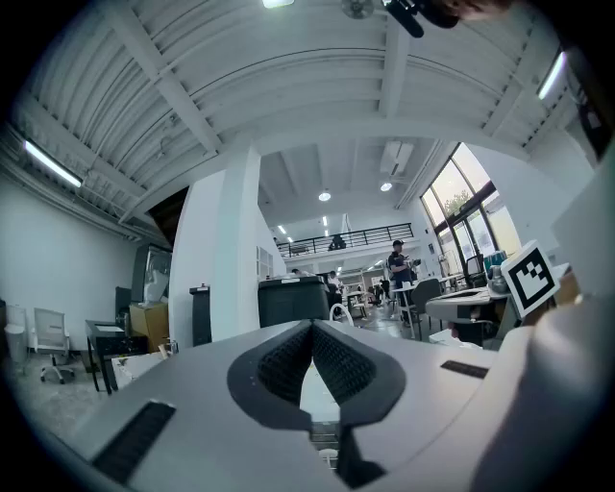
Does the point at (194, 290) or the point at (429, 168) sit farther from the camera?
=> The point at (429, 168)
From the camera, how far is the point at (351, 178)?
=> About 5589 mm
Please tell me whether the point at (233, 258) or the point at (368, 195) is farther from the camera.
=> The point at (368, 195)
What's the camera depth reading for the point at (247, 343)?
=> About 69 mm
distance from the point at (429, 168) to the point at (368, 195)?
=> About 2903 mm
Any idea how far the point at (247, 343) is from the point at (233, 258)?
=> About 874 mm
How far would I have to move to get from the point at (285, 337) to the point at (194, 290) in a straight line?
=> About 1501 mm
